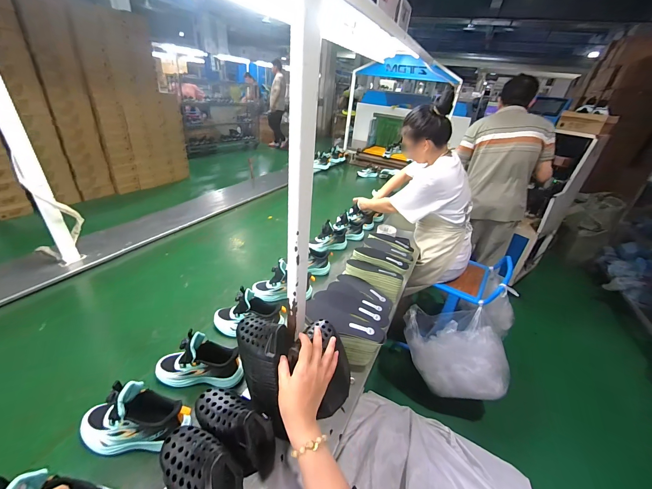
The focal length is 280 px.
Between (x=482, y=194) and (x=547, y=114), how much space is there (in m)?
0.66

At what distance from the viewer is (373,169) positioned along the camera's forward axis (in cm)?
231.7

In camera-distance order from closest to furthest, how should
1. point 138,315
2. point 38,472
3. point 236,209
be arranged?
point 38,472, point 138,315, point 236,209

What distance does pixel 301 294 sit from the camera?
1.699 ft

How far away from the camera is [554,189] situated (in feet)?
5.86

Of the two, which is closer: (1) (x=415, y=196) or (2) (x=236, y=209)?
(1) (x=415, y=196)

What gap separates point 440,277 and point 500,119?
94.1 cm

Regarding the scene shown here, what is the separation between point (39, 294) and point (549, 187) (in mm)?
2627

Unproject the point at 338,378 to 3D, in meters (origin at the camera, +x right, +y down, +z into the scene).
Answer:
(0.028, 0.296, 0.606)

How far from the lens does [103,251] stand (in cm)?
100.5

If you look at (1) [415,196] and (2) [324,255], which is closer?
(2) [324,255]

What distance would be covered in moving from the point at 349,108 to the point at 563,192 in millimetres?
1721

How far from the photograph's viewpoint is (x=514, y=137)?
4.790 feet

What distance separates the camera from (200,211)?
143.6 centimetres

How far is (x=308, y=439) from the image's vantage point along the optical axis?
1.350 ft

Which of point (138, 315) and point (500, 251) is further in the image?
point (500, 251)

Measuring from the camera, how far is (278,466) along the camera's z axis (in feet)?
1.68

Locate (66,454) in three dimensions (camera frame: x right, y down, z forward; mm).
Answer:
(-473, 385, 503)

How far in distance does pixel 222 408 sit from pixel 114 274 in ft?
2.53

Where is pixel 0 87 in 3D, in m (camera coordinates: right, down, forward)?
(-0.832, -0.402, 0.704)

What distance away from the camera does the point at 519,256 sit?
70.67 inches

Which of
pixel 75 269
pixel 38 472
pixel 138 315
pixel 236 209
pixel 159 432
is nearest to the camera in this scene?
pixel 38 472

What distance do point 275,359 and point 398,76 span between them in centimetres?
245.6
